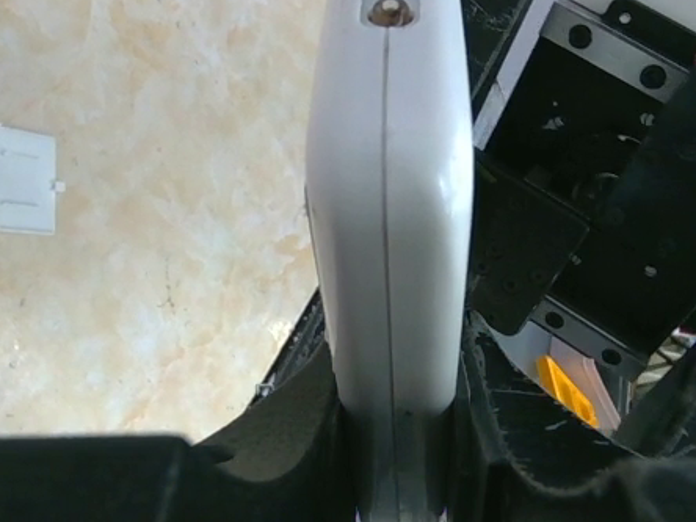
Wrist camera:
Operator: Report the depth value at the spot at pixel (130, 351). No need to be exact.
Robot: about 38 centimetres
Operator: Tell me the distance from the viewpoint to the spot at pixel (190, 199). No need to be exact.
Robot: about 42 centimetres
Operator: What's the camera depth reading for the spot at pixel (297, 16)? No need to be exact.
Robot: about 52 centimetres
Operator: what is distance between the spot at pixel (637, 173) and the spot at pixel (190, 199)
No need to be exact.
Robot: about 31 centimetres
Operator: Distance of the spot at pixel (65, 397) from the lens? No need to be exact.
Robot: about 34 centimetres
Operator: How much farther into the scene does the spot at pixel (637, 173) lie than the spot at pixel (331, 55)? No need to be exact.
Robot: about 9 centimetres
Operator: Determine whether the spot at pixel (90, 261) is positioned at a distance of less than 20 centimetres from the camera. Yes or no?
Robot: no
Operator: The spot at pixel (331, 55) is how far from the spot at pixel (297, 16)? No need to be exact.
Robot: about 48 centimetres
